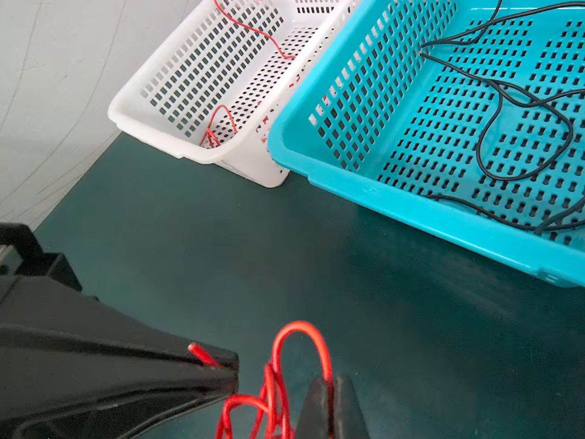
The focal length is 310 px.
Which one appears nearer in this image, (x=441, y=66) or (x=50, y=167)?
(x=441, y=66)

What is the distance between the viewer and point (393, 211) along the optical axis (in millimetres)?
167

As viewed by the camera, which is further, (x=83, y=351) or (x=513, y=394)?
(x=513, y=394)

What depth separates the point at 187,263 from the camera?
1.242 ft

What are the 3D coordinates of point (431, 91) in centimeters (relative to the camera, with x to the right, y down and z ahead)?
(15.8, -13.5, 33.0)

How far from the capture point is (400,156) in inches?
12.15

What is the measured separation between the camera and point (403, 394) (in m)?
0.21

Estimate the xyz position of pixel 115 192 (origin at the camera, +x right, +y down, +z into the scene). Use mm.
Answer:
(-278, -41, 532)

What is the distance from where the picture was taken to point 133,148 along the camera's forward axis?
579 millimetres

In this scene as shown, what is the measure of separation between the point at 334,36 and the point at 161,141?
0.19 m

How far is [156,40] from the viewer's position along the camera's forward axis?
2.164 feet

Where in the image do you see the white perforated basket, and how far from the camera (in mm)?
(161,134), 323 mm

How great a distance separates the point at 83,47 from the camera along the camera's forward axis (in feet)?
1.92

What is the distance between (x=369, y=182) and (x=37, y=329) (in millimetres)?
157

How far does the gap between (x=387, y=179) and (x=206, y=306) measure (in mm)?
225

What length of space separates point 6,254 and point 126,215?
375mm

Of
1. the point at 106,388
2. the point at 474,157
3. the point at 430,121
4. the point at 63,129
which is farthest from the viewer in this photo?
the point at 63,129

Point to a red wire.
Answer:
(250, 28)

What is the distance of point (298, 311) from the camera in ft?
0.93
